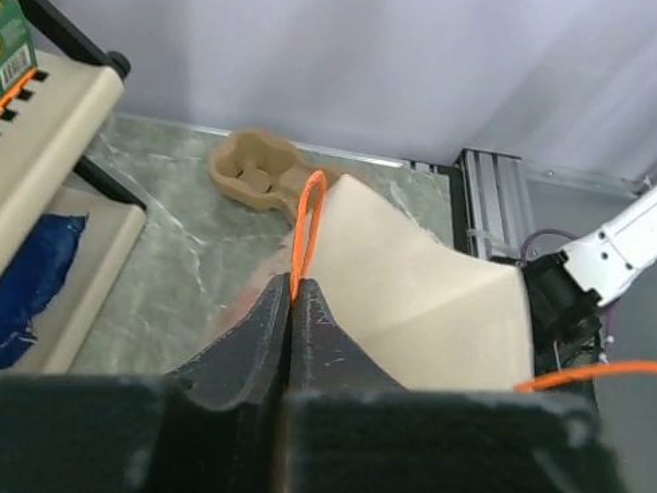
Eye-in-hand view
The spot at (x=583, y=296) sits 506 millimeters from the camera.
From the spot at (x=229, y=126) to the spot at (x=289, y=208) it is 235 millimeters.
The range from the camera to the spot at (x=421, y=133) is 776 millimeters.
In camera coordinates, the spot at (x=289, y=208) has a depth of 617 millimeters.
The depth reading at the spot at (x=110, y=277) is 576 millimeters.
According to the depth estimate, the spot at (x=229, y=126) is 779 millimeters from the camera.
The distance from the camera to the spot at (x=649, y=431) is 607 millimeters.
